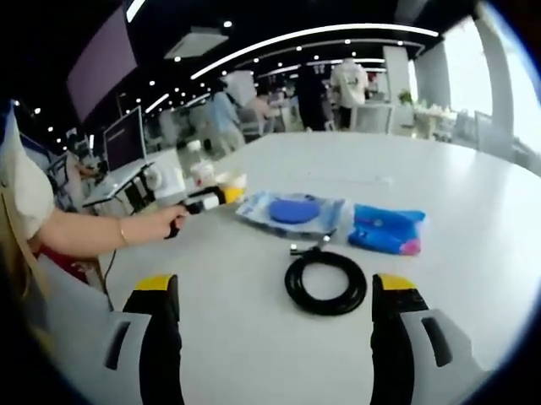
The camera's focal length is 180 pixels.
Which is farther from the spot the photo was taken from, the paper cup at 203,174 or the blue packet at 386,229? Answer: the paper cup
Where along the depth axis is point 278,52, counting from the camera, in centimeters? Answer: 354.8 centimeters
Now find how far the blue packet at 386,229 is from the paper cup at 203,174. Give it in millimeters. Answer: 404 millimeters
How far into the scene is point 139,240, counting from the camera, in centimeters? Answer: 25.0 centimeters
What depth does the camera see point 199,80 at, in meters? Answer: 3.840 meters
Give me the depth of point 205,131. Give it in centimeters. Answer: 441.2 centimeters
